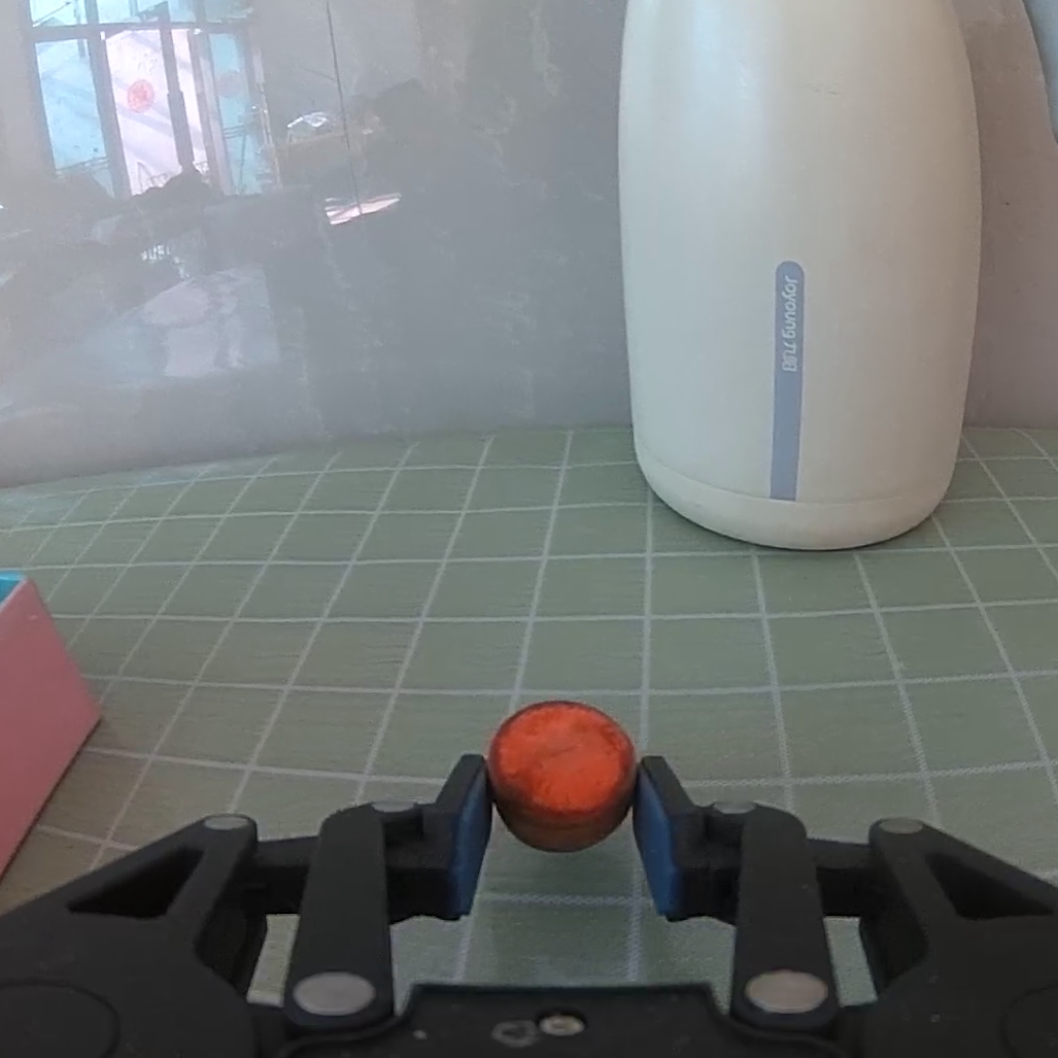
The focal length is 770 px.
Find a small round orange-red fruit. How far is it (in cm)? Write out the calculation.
Location: (561, 775)
Edge pixels: (562, 701), (562, 852)
Apparent size = 852 - 701 = 151 px
Physical size ≈ 2.5 cm
Depth = focal length · physical size / apparent size = 770 · 2.5 / 151 = 12.7 cm
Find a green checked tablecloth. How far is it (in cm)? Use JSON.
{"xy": [891, 697], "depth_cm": 19.7}
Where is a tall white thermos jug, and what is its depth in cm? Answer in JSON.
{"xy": [798, 234], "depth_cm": 19.3}
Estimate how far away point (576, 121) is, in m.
0.29
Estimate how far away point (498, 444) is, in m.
0.34
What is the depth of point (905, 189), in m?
0.18
